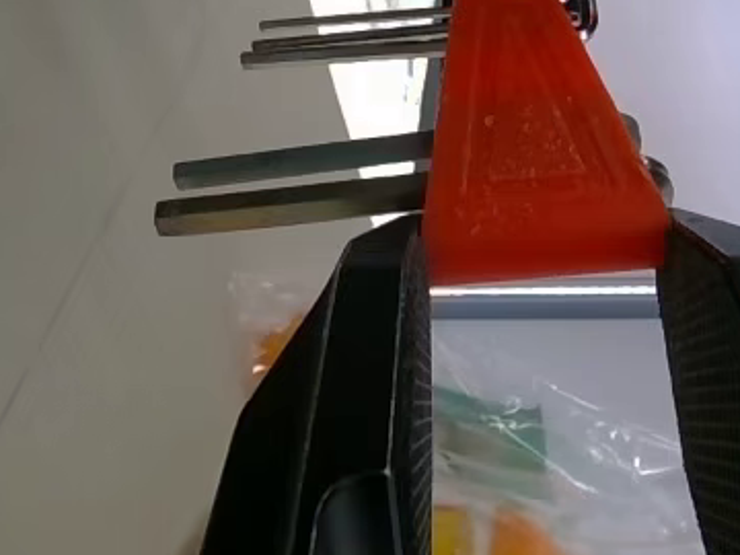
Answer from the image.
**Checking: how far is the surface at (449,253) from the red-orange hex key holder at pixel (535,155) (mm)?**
approximately 20 mm

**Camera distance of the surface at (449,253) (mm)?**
approximately 97 mm

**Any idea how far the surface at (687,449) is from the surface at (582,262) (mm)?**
approximately 24 mm

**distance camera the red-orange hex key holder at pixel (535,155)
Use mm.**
approximately 106 mm

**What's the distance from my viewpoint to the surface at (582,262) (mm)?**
approximately 96 mm

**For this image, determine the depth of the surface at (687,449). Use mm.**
approximately 85 mm

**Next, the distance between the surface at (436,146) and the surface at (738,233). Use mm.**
approximately 43 mm

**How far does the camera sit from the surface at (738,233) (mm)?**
approximately 85 mm

